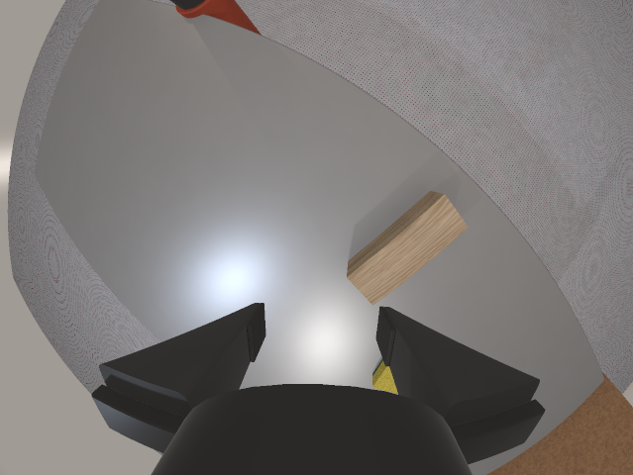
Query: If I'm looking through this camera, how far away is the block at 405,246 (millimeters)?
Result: about 270 millimeters
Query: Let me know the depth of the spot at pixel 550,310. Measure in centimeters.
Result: about 31.1 centimeters
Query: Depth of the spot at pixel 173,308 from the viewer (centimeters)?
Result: about 42.0 centimeters
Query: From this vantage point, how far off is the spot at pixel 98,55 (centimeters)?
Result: about 31.6 centimeters
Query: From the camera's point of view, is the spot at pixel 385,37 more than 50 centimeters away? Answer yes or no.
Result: yes
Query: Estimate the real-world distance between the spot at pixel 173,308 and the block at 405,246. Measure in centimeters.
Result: about 42.3 centimeters
